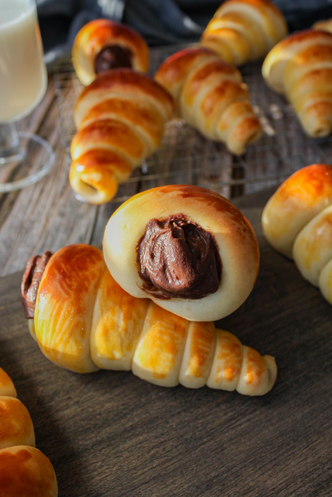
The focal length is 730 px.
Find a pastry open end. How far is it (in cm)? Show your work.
Pixel: (107, 49)
Opposite edges: (71, 52), (147, 45)
Span in the image = √((147 - 71)² + (52 - 45)²) = 76 px
True span ≈ 5.7 cm
Distance from the camera = focal length · true span / span in the image = 730 · 5.7 / 76 = 54.8 cm
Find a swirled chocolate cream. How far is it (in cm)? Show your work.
Pixel: (178, 259)
Opposite edges: (146, 230), (214, 291)
Span in the image = √((214 - 146)² + (291 - 230)²) = 91 px
True span ≈ 4.4 cm
Distance from the camera = focal length · true span / span in the image = 730 · 4.4 / 91 = 35.3 cm
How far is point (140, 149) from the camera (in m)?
0.48
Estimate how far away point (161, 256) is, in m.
0.34
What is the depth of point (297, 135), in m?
0.57
